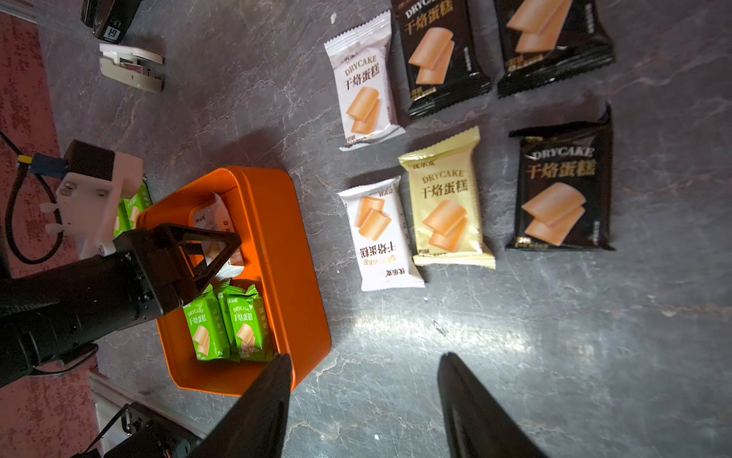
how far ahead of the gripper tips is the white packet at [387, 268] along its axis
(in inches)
~4.1 in

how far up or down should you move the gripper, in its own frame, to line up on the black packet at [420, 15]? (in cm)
Up 12.8 cm

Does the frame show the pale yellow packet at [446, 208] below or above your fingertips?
Above

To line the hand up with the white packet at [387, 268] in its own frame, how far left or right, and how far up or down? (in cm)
Right 1.9 cm, then down 3.1 cm

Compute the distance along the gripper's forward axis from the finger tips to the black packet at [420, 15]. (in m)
~0.148 m

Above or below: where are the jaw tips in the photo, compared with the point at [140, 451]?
Above

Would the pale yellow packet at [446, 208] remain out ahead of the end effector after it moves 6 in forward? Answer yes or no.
No

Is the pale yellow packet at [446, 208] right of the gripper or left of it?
Right

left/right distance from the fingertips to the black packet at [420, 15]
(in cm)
Right 3.8 cm

